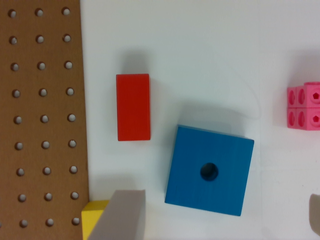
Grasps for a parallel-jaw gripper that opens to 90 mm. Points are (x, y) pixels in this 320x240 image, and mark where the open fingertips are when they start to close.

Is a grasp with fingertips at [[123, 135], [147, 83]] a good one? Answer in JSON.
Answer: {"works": false, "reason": "too_narrow"}

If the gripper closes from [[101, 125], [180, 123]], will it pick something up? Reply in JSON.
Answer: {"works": false, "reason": "blocked"}

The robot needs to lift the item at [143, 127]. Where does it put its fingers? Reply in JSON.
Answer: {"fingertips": [[107, 108], [162, 107]]}

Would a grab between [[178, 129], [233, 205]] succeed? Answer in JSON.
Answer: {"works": false, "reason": "too_narrow"}

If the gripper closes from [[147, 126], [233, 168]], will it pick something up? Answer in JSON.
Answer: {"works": false, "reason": "finger_hits_object"}

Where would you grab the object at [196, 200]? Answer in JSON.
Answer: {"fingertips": [[158, 158], [253, 175]]}

